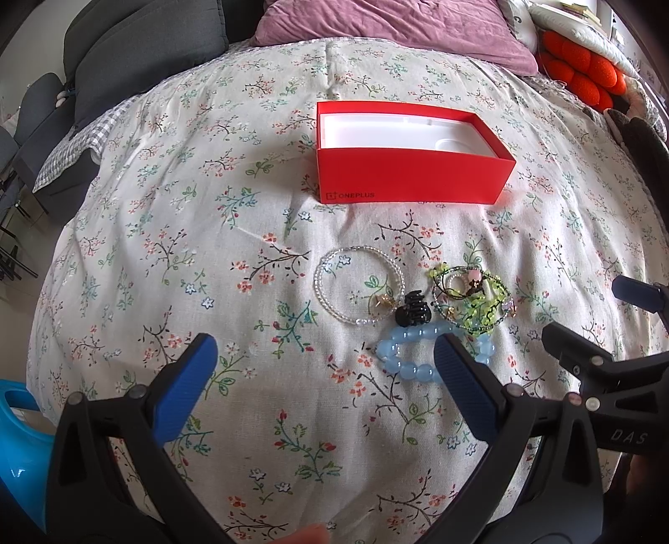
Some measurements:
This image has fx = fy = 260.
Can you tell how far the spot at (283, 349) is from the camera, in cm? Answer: Looks like 16.1 cm.
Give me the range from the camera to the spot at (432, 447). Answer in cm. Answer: Somewhere near 11.8 cm.
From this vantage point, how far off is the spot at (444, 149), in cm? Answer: 20.9 cm from the camera.
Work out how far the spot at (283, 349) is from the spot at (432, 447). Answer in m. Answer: It's about 0.117 m.
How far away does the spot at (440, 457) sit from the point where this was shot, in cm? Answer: 11.3 cm.
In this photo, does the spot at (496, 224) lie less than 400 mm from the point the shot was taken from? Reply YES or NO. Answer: YES.
